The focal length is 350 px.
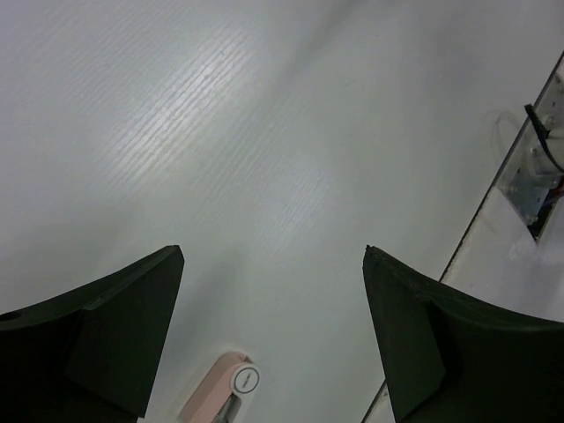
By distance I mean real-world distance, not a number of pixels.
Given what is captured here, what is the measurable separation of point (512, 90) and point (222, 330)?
460 millimetres

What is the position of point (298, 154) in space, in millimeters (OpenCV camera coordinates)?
(12, -51, 311)

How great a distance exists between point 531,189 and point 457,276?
17.1 cm

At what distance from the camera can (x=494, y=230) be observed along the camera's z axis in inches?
17.02

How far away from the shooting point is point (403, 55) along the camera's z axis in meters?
0.360

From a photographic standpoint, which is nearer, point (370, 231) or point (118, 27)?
point (118, 27)

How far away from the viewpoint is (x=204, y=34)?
0.886 ft

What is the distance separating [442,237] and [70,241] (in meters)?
0.368

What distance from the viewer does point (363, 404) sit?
35.7 cm

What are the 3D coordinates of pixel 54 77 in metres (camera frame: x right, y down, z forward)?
(-0.154, -0.089, 0.228)

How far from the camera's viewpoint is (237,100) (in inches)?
11.18

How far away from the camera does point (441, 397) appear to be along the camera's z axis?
7.7cm

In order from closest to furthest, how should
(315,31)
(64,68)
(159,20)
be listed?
(64,68), (159,20), (315,31)

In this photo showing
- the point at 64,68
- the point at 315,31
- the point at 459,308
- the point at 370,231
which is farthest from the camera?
the point at 370,231

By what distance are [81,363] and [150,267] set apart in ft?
0.139

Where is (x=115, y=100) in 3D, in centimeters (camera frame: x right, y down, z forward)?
(-12.1, -7.9, 24.4)

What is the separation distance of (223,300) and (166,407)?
93 mm

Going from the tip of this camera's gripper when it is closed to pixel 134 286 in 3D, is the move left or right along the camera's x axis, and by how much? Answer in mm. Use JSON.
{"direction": "left", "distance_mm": 40}

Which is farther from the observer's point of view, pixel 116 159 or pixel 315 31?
pixel 315 31

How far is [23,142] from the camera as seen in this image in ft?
0.728

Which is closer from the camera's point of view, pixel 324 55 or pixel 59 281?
pixel 59 281

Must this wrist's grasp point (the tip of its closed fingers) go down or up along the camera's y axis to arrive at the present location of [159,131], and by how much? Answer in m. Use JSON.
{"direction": "up", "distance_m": 0.079}

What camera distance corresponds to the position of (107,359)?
0.294 ft

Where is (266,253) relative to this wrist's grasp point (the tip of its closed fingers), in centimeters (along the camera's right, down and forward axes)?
(-1.0, 1.8, 15.2)

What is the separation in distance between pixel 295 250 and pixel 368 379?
166 mm

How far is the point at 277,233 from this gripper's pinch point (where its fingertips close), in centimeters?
15.6

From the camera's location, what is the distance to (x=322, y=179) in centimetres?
32.3
